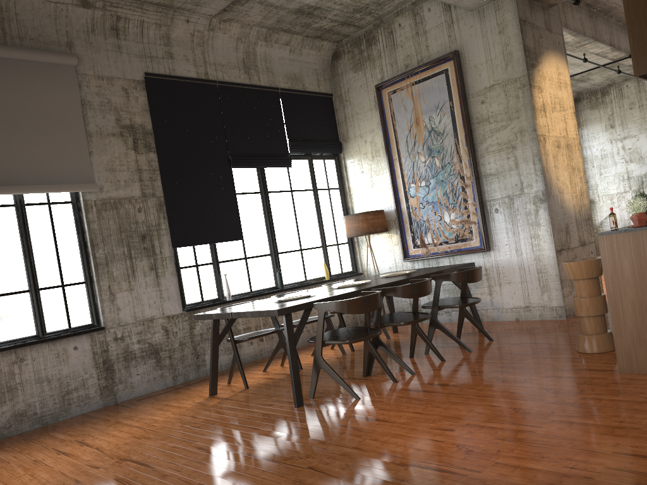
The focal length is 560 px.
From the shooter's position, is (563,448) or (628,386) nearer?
(563,448)

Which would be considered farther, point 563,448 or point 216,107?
point 216,107

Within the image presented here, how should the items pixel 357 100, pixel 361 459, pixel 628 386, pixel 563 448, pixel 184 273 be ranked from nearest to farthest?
pixel 563 448 → pixel 361 459 → pixel 628 386 → pixel 184 273 → pixel 357 100

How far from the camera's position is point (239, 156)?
29.1 feet

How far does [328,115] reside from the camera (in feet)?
34.2

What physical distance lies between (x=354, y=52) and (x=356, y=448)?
25.7ft

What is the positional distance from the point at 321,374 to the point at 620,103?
595 inches

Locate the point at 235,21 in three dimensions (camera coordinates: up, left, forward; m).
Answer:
(3.73, 1.36, 8.73)

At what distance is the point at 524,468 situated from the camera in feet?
11.1

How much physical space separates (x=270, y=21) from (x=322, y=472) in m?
7.39

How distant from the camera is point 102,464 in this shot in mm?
4770

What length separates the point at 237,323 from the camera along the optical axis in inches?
337

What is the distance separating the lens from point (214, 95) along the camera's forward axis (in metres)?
8.71

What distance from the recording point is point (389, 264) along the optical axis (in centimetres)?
1012

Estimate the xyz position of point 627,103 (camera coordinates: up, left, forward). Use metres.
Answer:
(4.78, -9.26, 17.09)

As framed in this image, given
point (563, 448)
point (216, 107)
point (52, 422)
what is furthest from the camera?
point (216, 107)

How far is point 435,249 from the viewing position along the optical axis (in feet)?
30.5

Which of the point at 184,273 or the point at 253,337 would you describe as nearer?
the point at 253,337

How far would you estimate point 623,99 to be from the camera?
17136 mm

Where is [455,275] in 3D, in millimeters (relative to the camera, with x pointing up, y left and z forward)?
(-177, -1619, 6848)

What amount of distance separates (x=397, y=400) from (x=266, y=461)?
1550 millimetres

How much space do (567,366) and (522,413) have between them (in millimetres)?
1424

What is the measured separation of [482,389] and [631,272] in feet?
5.39
